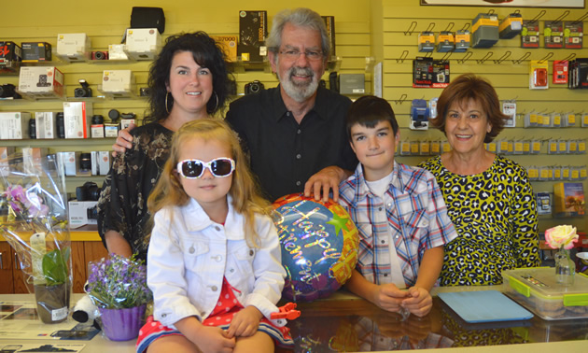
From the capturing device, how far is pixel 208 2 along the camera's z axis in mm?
4492

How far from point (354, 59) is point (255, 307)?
3.67 m

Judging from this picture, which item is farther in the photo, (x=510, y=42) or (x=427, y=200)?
(x=510, y=42)

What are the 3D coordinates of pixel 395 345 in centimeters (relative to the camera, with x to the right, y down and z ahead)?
(31, 52, 132)

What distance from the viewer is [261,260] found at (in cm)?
146

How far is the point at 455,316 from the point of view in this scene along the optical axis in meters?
1.52

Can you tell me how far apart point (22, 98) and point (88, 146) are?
2.65 ft

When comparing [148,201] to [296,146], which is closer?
[148,201]

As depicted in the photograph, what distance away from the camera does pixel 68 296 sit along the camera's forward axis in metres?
1.58

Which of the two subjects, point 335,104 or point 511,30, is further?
point 511,30

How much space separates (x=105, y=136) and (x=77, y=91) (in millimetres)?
517

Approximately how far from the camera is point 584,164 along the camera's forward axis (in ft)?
14.1

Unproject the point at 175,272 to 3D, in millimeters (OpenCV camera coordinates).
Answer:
(-369, 296, 1342)

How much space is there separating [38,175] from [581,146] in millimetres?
4540

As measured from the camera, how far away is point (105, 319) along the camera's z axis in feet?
4.56

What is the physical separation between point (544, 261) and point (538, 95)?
1.60 metres

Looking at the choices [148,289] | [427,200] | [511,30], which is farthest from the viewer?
[511,30]

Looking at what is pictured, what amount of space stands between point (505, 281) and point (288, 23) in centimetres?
170

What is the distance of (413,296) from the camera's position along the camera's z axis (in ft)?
5.00

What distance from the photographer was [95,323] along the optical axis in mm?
1493

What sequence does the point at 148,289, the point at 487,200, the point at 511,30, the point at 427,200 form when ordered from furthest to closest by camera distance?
the point at 511,30 → the point at 487,200 → the point at 427,200 → the point at 148,289

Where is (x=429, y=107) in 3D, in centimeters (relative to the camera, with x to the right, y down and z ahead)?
(127, -64, 406)

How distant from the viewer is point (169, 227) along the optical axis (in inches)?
54.5
